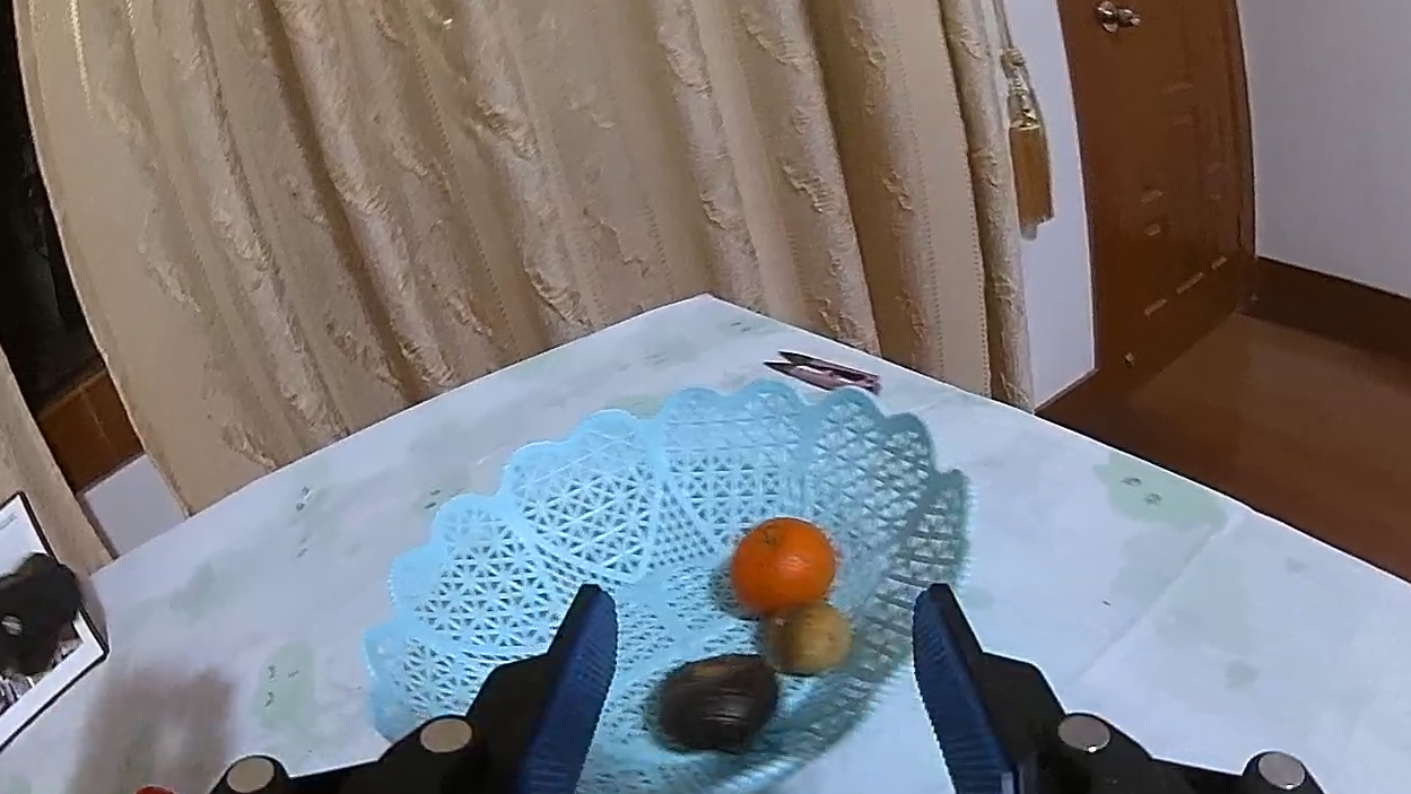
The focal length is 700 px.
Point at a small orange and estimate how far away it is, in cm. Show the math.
Position in the image: (781, 566)
Edges: (731, 579), (834, 548)
Size in pixels = √((834 - 731)² + (579 - 548)²) = 108 px
Physical size ≈ 3.8 cm
Distance from the camera = focal length × physical size / size in pixels = 700 × 3.8 / 108 = 24.6 cm
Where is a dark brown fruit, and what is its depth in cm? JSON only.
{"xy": [719, 704], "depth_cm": 19.4}
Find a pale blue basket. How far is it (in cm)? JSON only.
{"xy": [637, 505], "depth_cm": 31.3}
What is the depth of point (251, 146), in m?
0.561
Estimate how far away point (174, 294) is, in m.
0.551
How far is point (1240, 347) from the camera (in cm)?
172.8
